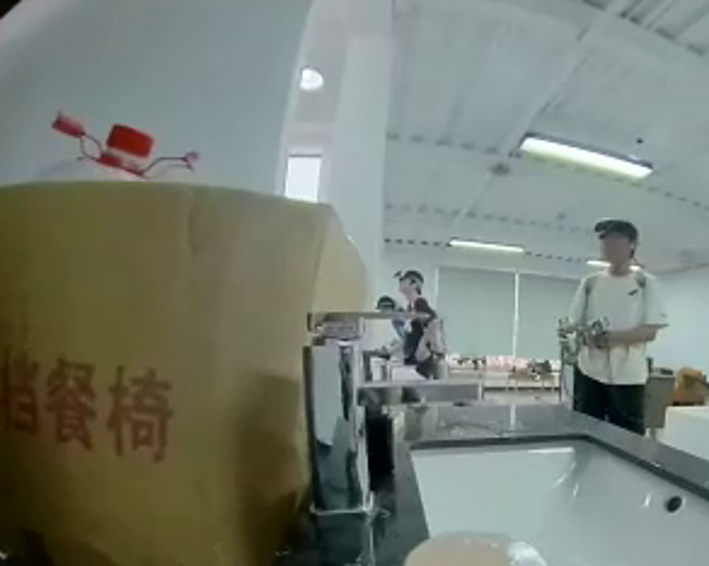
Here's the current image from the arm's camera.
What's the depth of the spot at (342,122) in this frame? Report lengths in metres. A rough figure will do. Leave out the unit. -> 2.00
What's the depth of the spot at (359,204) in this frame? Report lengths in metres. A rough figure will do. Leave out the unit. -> 1.91
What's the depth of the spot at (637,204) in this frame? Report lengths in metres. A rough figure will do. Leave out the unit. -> 3.79
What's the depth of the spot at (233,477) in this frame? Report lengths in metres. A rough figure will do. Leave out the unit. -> 0.35
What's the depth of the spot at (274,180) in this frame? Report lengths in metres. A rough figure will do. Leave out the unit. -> 1.00
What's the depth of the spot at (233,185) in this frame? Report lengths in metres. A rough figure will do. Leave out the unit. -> 1.00
